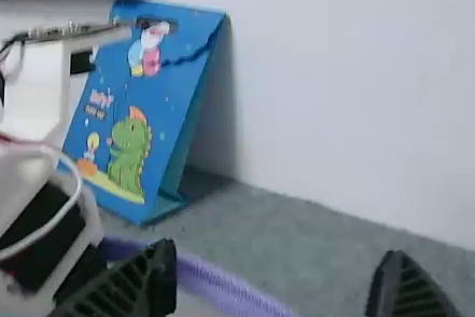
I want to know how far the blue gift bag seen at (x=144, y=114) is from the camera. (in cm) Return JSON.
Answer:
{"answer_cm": 57.7}
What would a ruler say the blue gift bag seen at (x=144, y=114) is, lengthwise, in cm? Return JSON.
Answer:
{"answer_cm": 25.4}
